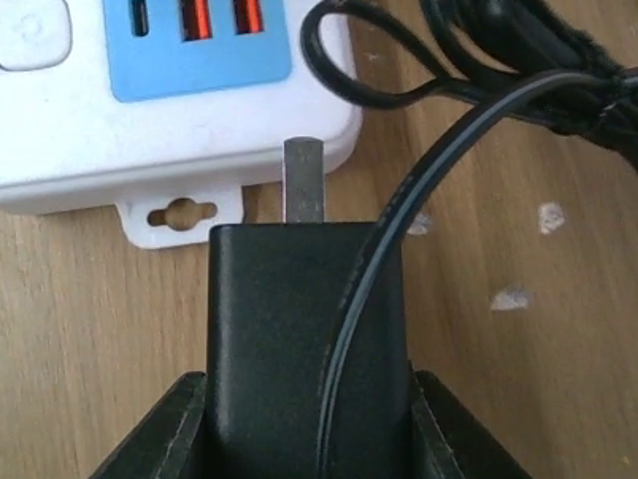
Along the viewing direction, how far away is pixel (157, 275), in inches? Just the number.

6

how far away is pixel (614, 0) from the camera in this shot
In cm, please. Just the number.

15

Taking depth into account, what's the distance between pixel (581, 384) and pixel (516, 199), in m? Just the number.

0.04

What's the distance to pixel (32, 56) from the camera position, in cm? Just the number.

11

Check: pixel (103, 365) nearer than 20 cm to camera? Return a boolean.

True

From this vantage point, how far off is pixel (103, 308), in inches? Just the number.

5

